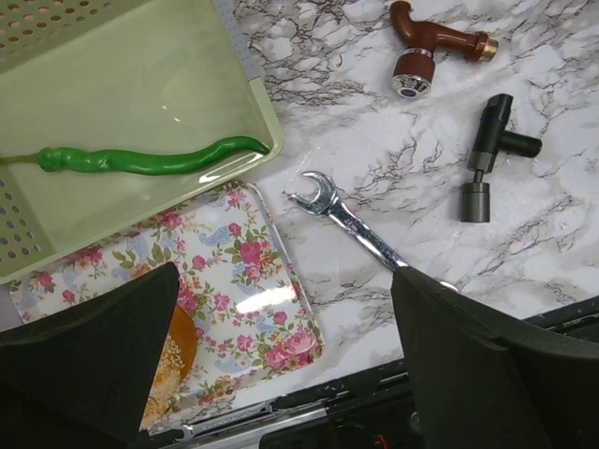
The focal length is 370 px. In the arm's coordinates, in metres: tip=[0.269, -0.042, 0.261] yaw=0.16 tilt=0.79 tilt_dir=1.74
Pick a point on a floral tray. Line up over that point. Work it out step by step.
Floral tray: pixel (241, 295)
Where the gripper would land: (297, 226)
Offset right in the image ≈ -0.061 m
Offset up in the image ≈ -0.075 m
Image right, in the arm's axes = (cos(yaw), sin(yaw)) = (cos(0.16), sin(0.16)) = (0.987, 0.159)
Image up, in the arm's axes = (-sin(yaw), cos(yaw)) = (-0.159, 0.987)
Move = offset right * image right + offset up * image up = -0.061 * (0.987, 0.159) + (-0.075) * (-0.159, 0.987) = (-0.048, -0.084) m
Target = tip + move = (0.269, -0.042) + (-0.048, -0.084) = (0.221, -0.126) m
Distance to move = sqrt((-0.048)^2 + (-0.084)^2) = 0.097 m
Already lined up (within 0.02 m)? 0.097 >= 0.02, so no
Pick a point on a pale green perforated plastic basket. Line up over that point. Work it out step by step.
Pale green perforated plastic basket: pixel (142, 75)
Where the gripper would land: (297, 226)
Offset right in the image ≈ -0.159 m
Offset up in the image ≈ 0.157 m
Image right, in the arm's axes = (cos(yaw), sin(yaw)) = (cos(0.16), sin(0.16)) = (0.987, 0.159)
Image up, in the arm's axes = (-sin(yaw), cos(yaw)) = (-0.159, 0.987)
Move = offset right * image right + offset up * image up = -0.159 * (0.987, 0.159) + 0.157 * (-0.159, 0.987) = (-0.182, 0.130) m
Target = tip + move = (0.269, -0.042) + (-0.182, 0.130) = (0.087, 0.088) m
Distance to move = sqrt((-0.182)^2 + 0.130^2) = 0.224 m
Already lined up (within 0.02 m)? 0.224 >= 0.02, so no
